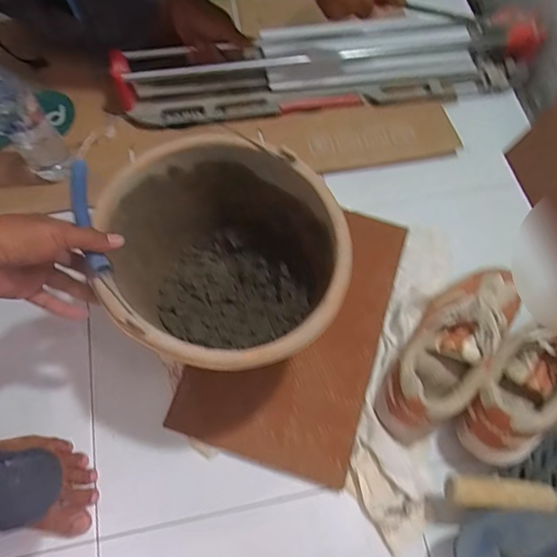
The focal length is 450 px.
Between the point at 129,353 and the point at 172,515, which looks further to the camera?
the point at 129,353

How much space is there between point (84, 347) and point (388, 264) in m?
0.47

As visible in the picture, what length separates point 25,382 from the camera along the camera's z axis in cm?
62.9

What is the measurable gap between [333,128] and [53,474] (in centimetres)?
67.3

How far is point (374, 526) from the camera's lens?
0.56 meters

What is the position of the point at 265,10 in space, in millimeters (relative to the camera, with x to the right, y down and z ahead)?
(-27, -541, 907)

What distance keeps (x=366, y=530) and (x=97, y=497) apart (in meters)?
0.34

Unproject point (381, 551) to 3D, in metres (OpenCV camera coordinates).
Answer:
(0.127, 0.338, 0.556)

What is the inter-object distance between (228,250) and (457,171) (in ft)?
1.39

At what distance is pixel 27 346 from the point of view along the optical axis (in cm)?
64.3

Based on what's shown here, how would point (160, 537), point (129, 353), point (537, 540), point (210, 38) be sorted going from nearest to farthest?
1. point (537, 540)
2. point (160, 537)
3. point (129, 353)
4. point (210, 38)

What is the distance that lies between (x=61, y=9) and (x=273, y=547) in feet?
2.92

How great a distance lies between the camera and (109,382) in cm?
62.8

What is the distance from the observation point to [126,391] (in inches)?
24.55

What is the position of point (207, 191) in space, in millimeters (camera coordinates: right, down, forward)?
(-92, -113, 580)

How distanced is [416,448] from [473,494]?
91 millimetres

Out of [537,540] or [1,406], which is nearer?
[537,540]

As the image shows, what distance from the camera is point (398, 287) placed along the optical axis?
0.67 meters

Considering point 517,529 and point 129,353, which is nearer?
point 517,529

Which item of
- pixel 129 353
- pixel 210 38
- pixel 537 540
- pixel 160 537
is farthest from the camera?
pixel 210 38

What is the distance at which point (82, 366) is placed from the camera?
641mm

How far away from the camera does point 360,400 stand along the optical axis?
2.011ft

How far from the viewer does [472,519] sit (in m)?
0.52
